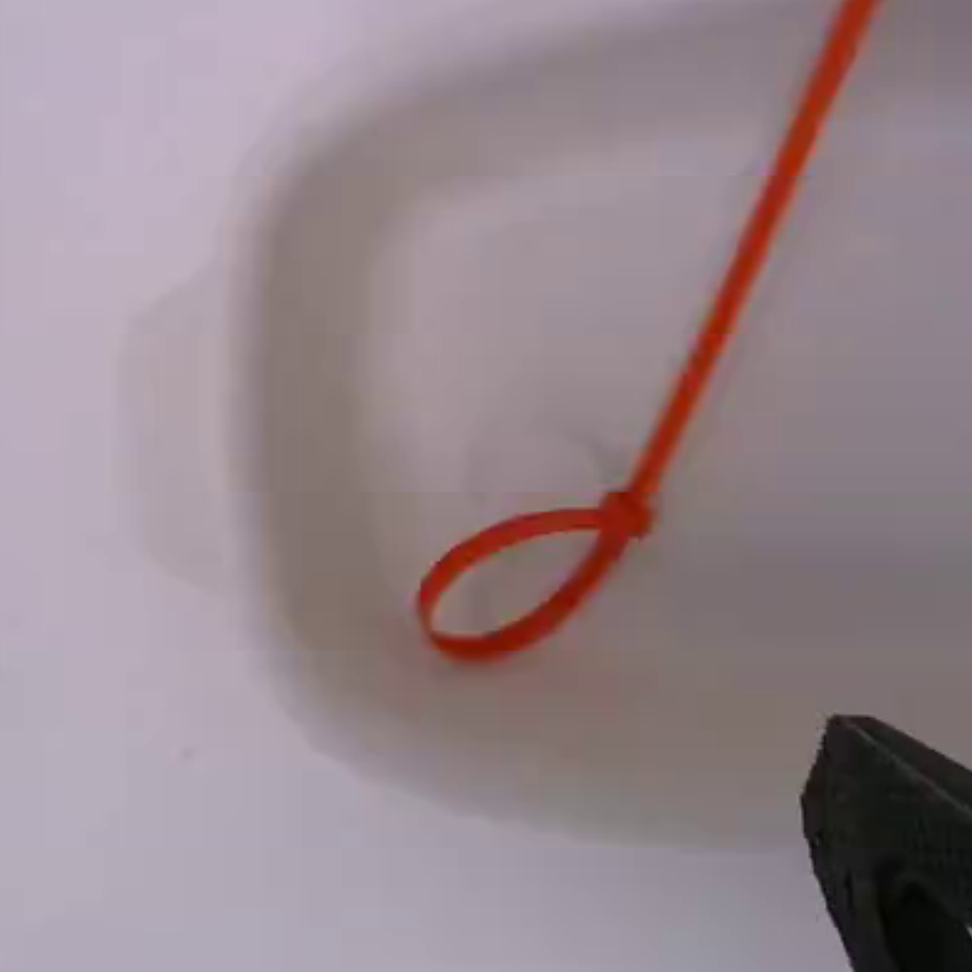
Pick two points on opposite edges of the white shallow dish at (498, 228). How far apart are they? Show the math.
Physical size ≈ 17.3 cm
Opposite edges: (686, 1), (686, 839)
Apparent size = 839 - 1 = 838 px
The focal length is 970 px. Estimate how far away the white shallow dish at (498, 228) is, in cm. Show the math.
Distance from the camera = focal length · physical size / apparent size = 970 · 17.3 / 838 = 20.0 cm
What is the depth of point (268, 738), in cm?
23.7
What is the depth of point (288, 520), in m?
0.20
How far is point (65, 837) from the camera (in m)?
0.26
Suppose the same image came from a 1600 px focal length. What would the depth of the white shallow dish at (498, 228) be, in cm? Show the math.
Distance from the camera = focal length · physical size / apparent size = 1600 · 17.3 / 838 = 33.0 cm
